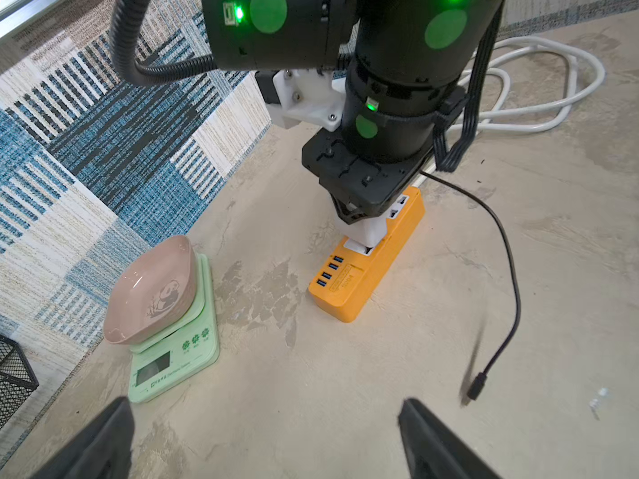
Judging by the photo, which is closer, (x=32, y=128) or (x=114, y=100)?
(x=32, y=128)

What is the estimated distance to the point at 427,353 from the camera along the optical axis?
275 millimetres

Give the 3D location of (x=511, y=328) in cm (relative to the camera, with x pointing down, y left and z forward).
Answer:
(6.6, -14.8, 26.8)

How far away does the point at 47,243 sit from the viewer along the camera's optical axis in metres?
0.412

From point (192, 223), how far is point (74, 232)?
20.8 centimetres

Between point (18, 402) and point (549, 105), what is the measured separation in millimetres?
814

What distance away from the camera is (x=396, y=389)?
0.868 ft

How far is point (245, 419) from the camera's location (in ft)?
0.951

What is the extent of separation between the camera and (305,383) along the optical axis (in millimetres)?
293

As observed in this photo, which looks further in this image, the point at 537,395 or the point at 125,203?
the point at 125,203

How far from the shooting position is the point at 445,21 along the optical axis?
0.128m

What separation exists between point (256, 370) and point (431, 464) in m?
0.267

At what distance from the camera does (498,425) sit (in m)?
0.231

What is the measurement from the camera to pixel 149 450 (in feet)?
0.998

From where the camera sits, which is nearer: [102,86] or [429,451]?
[429,451]

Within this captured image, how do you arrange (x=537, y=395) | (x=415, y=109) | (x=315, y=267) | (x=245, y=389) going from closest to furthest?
1. (x=415, y=109)
2. (x=537, y=395)
3. (x=245, y=389)
4. (x=315, y=267)

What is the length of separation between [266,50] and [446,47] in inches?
2.96

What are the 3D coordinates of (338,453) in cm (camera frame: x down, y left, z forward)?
(16.2, -1.3, 24.9)

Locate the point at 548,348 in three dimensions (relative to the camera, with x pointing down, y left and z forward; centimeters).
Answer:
(7.5, -16.3, 25.2)

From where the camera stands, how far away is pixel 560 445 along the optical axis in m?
0.217

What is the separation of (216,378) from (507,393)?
0.271 m

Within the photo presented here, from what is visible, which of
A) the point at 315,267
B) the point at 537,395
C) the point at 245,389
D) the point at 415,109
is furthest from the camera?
the point at 315,267

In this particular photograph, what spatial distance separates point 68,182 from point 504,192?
59.2cm
